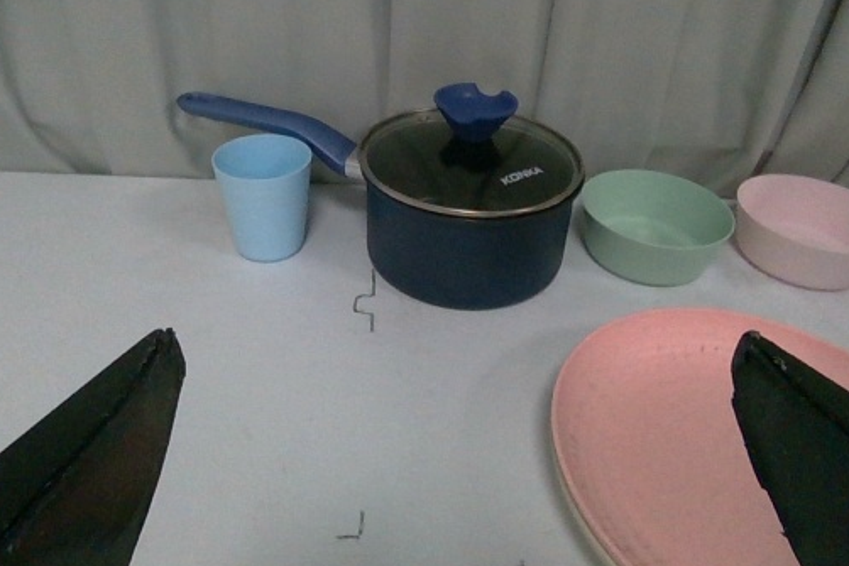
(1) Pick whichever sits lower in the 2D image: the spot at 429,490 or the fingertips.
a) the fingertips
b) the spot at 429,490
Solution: b) the spot at 429,490
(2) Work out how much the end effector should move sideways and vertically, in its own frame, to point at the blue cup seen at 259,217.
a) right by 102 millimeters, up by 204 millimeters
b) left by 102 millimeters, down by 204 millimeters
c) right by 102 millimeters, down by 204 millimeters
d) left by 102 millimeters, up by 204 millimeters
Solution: b) left by 102 millimeters, down by 204 millimeters
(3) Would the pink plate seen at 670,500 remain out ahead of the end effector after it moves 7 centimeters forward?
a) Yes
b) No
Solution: a) Yes
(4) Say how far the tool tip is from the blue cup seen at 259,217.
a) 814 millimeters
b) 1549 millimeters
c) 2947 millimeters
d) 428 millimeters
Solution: d) 428 millimeters
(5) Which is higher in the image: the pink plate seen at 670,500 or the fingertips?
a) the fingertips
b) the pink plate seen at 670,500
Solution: a) the fingertips
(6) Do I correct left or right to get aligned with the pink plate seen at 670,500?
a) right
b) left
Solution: a) right
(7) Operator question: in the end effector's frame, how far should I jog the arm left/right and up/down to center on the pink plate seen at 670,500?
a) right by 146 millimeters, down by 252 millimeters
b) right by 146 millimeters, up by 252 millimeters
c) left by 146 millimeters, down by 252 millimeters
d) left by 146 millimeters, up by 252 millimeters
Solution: a) right by 146 millimeters, down by 252 millimeters
